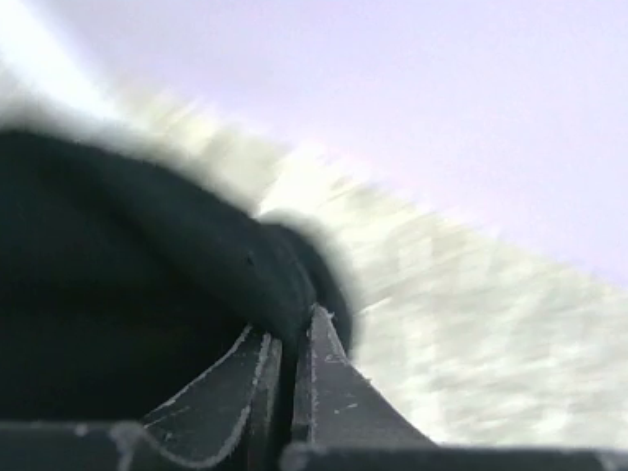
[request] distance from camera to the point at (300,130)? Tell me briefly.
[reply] About 44.0 centimeters from the camera.
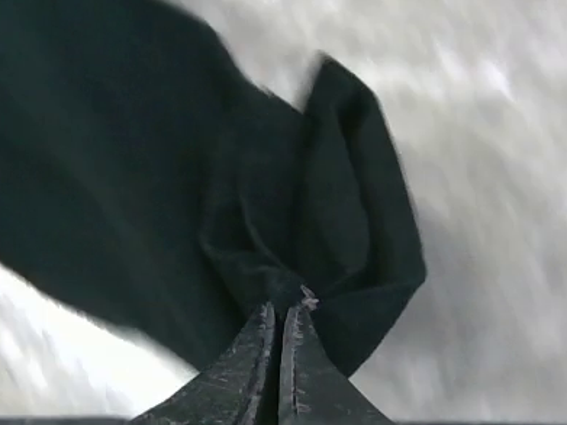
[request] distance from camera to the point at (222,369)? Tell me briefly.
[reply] About 10.0 centimeters from the camera.
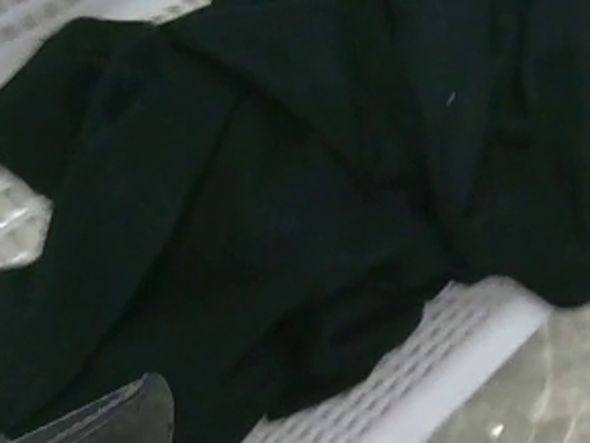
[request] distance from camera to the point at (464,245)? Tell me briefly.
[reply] About 27.0 centimeters from the camera.
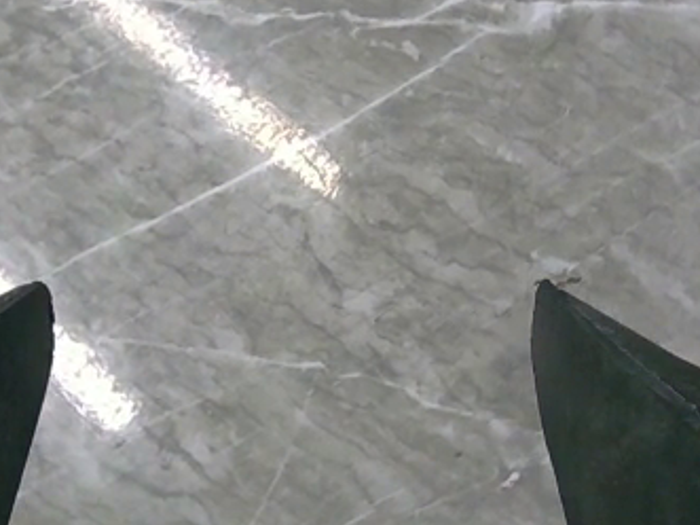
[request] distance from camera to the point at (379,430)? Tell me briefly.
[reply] About 32.9 centimeters from the camera.
